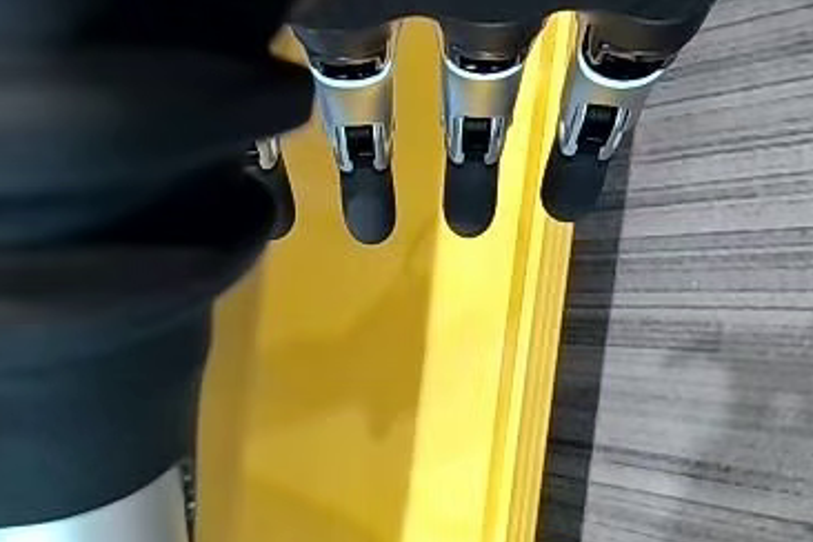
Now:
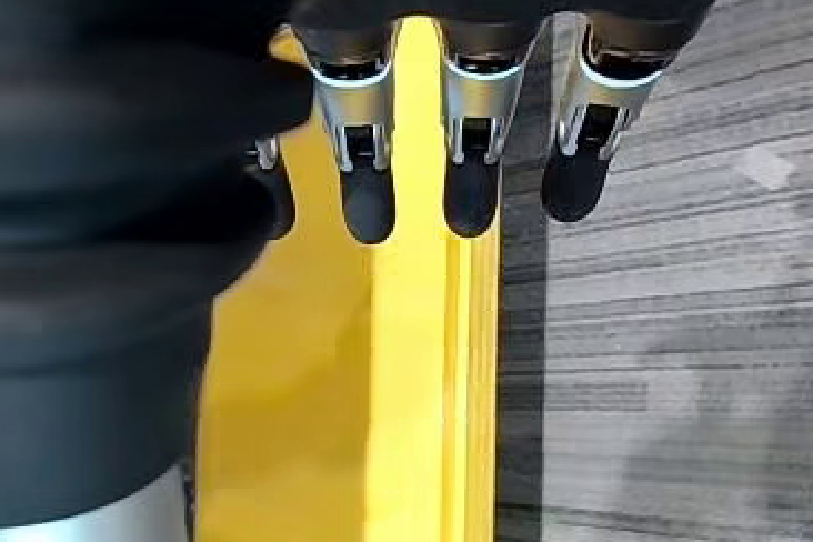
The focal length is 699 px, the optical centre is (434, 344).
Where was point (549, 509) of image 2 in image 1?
[600, 448]
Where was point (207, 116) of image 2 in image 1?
on the gripper
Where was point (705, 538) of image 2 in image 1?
[765, 489]
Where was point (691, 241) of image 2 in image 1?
[789, 171]
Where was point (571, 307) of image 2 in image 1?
[648, 239]
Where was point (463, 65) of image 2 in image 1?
on the gripper
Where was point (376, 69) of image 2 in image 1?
on the gripper
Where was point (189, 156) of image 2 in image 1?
on the gripper
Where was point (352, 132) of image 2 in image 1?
on the gripper
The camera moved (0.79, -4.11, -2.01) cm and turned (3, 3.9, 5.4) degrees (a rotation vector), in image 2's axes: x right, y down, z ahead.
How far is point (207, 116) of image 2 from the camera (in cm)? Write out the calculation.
Same point in image 1: it moves with the camera, so can't triangulate
Depth by eye ≈ 5.5 cm
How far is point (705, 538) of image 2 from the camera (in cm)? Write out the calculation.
Same point in image 1: (765, 489)
Lens distortion: small
With the camera's turn undone = (765, 489) rotated by (-3, -3.9, -5.4) degrees = (725, 493)
Shift in y = 493 − 538 = -45 px
Pixels from centre = 493 − 344 = 149 px
Depth = (focal length × move down − pixels from centre × move ahead) ÷ shift = (699 × (-4.11) − 149 × (-2.01)) ÷ (-45) = (-2872.89 − (-299.49)) ÷ (-45) = -2573.4 ÷ (-45) = 57.2 cm
